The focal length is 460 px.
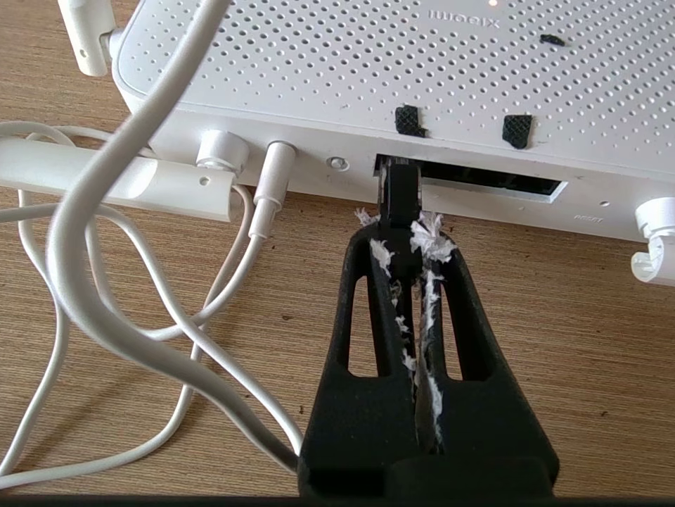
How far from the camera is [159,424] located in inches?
5.30

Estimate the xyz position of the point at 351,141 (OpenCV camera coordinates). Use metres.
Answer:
(0.004, -0.032, 0.132)

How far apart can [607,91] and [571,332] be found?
7.5 cm

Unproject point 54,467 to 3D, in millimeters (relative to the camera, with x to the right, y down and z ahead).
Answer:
(-79, 60, 130)

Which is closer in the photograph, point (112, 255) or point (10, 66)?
point (112, 255)

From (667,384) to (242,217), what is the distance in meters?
0.148

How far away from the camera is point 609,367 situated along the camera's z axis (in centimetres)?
13.9

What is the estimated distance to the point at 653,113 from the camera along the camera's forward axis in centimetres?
12.9

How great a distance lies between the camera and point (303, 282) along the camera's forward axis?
152mm

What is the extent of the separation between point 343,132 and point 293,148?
0.018m

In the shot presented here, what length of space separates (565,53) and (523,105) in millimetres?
25

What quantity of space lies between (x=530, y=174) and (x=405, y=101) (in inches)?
1.65

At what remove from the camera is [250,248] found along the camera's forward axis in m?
0.132

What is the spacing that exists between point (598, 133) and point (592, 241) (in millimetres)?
44

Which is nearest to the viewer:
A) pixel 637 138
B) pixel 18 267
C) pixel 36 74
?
pixel 637 138

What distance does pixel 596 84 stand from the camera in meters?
0.134

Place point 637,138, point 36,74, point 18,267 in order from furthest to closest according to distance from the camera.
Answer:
point 36,74, point 18,267, point 637,138

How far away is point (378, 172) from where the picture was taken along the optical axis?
14.3 centimetres

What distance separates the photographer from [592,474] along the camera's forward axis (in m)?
0.128

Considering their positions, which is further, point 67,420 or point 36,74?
point 36,74

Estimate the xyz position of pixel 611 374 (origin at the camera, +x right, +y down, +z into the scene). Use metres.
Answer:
(0.086, 0.038, 0.138)

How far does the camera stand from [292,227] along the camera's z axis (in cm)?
15.9

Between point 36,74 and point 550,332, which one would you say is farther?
point 36,74
